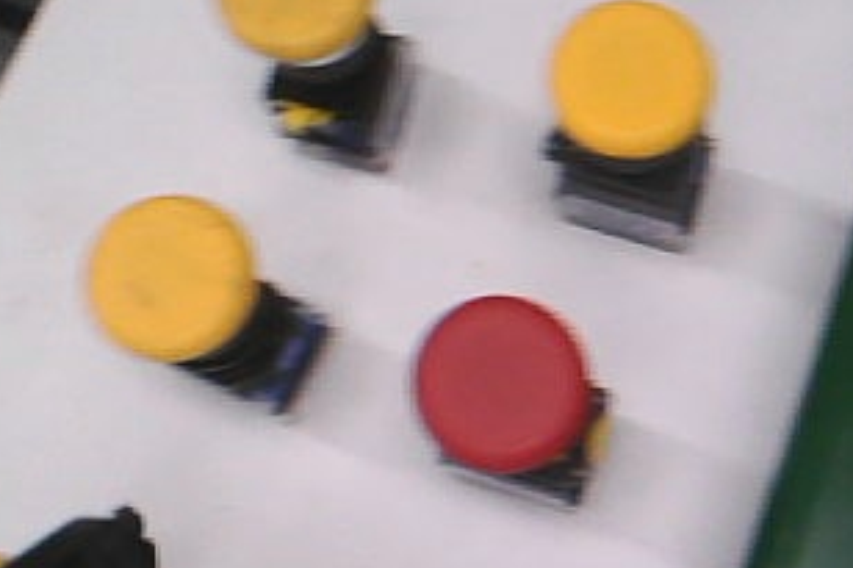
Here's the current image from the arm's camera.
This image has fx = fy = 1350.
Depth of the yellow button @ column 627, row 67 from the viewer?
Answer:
It's 30 cm away.
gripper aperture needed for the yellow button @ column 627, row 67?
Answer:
4 cm, roughly.
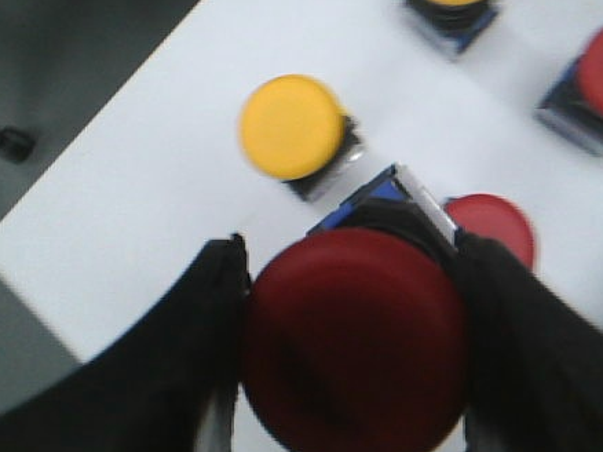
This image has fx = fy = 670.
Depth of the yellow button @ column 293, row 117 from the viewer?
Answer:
It's 24 cm away.
